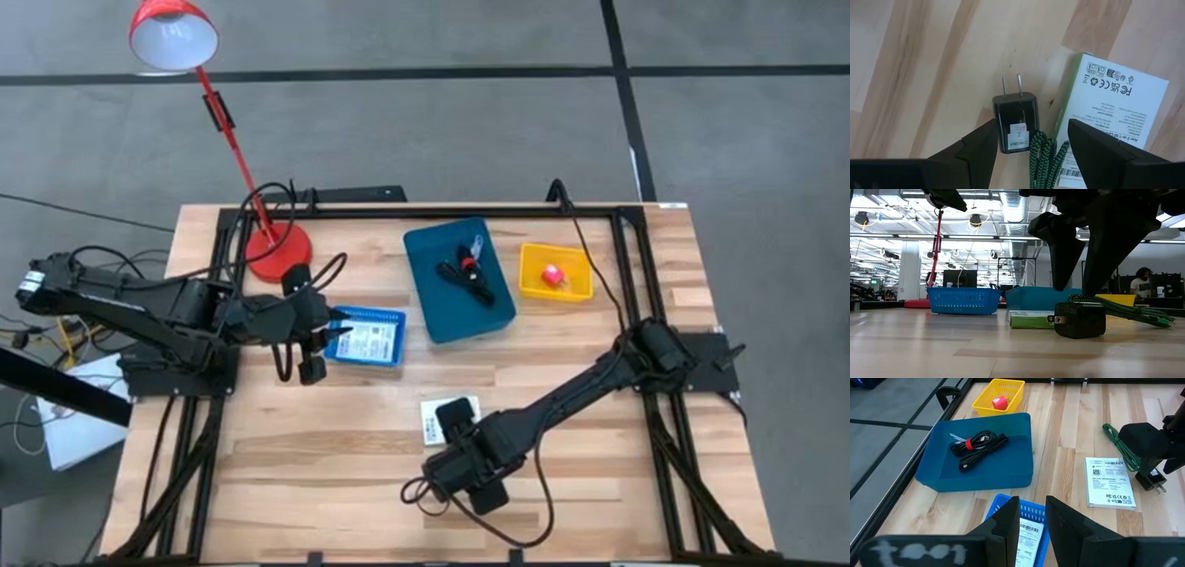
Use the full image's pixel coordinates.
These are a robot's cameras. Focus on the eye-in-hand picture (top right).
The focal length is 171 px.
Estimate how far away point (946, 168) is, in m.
0.04
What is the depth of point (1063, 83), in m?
0.15
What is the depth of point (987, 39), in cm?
14.0
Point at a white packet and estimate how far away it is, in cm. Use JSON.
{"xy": [1109, 113], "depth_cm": 14.7}
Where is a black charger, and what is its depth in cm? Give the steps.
Location: (1016, 122)
Endpoints: (995, 117), (1037, 109)
Size in pixels = √((1037 − 995)² + (117 − 109)²) = 43 px
True size ≈ 3.0 cm
Distance from the camera = focal length × true size ÷ size in pixels = 171 × 3.0 ÷ 43 = 11.9 cm
